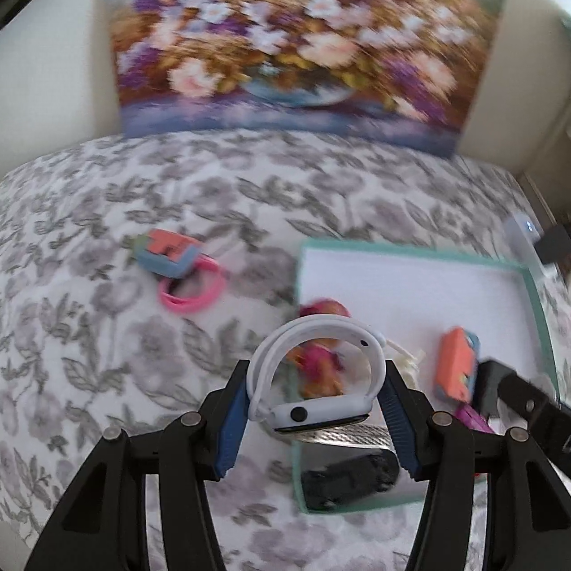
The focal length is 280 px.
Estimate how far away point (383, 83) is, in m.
0.31
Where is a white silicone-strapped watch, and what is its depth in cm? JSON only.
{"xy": [325, 411], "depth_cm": 9.2}
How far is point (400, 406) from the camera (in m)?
0.09
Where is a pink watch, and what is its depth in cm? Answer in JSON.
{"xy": [176, 304], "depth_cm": 22.3}
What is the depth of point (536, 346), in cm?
25.6
